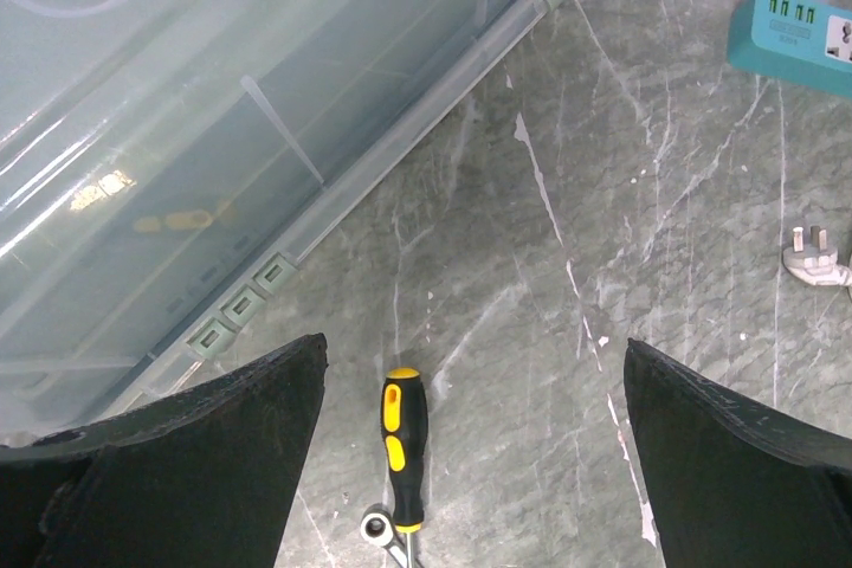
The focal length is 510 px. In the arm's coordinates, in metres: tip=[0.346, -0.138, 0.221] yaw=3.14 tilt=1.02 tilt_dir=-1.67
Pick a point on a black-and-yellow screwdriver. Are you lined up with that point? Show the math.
Black-and-yellow screwdriver: at (402, 451)
Going straight down, the gripper lands at: (436, 349)
Offset right in the picture ≈ -0.020 m
Offset up in the picture ≈ -0.064 m
Picture right, in the arm's axes = (cos(yaw), sin(yaw)) = (cos(3.14), sin(3.14)) = (-1.000, 0.002)
Picture up, in the arm's axes = (-sin(yaw), cos(yaw)) = (-0.002, -1.000)
Move = offset right × picture right + offset up × picture up = -0.020 × (-1.000, 0.002) + (-0.064) × (-0.002, -1.000) = (0.020, 0.064) m
New position = tip + move = (0.346, -0.138) + (0.020, 0.064) = (0.366, -0.074) m
Distance to move = √(0.020² + 0.064²) = 0.067 m
Lined up (within 0.02 m)? 0.067 ≥ 0.02, so no
